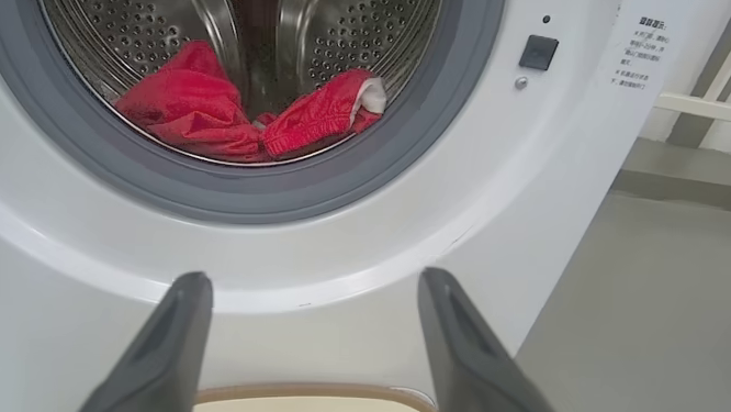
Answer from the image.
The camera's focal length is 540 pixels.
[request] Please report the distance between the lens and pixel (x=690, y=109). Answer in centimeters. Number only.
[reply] 146.4
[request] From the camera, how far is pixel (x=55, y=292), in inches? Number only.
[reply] 15.6
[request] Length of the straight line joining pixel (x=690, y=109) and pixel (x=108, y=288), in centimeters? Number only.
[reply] 151.6
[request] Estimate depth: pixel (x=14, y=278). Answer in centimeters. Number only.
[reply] 38.2
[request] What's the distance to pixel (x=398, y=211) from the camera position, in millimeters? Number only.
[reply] 450
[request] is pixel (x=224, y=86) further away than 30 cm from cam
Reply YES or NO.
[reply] YES
